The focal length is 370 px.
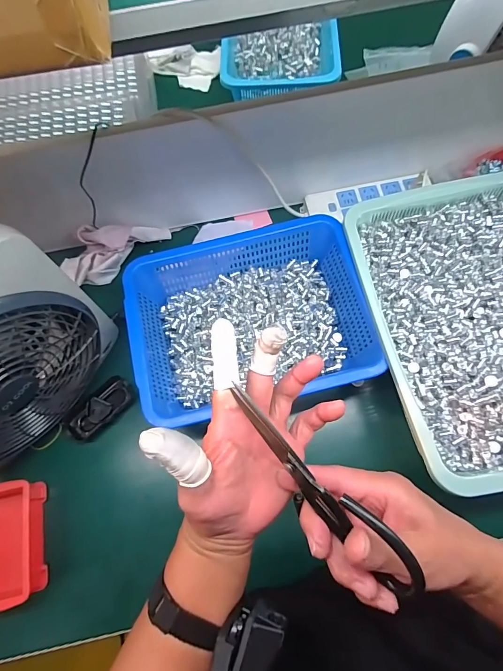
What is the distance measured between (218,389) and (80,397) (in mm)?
393

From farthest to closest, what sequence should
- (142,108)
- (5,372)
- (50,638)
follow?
(142,108) > (50,638) > (5,372)

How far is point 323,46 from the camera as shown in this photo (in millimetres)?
837

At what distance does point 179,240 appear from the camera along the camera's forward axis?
710 millimetres

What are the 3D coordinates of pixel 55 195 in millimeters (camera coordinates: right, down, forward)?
(-374, -267, 701)

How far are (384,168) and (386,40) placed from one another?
1.064 ft

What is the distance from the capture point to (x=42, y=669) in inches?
55.10

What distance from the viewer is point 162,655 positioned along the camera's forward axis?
0.278m

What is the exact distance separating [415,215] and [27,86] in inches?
31.97

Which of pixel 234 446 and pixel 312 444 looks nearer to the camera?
pixel 234 446

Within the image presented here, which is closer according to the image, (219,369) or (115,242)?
(219,369)

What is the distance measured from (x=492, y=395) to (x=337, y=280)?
27.3cm

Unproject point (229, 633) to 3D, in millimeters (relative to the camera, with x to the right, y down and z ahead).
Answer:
(-16, 219, 271)

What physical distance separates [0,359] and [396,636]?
471mm

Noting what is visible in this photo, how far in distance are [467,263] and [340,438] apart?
0.354 meters

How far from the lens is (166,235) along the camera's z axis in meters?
0.704

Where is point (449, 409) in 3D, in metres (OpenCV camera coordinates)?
(0.271, 0.102, 0.505)

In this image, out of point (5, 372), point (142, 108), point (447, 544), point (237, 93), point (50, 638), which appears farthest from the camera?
point (237, 93)

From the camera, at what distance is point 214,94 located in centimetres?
84.6

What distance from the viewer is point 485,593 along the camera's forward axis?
27.3cm

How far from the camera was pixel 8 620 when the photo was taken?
1.780ft

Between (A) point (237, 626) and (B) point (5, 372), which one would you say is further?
(B) point (5, 372)

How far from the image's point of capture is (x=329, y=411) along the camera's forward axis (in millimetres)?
305
